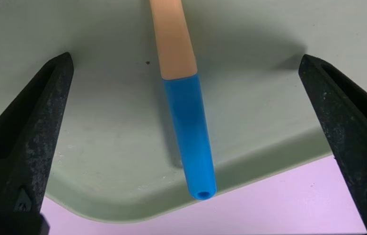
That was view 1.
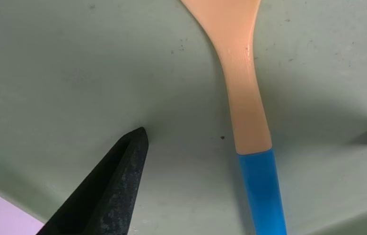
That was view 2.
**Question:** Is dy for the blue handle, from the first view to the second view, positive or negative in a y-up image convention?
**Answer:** negative

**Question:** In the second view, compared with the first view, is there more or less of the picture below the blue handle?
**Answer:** less

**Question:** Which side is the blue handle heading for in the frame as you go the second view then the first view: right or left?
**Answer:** left

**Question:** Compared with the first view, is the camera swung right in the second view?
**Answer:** no

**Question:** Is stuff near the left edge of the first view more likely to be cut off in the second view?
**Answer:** no

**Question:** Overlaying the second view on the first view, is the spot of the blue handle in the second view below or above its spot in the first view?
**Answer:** below

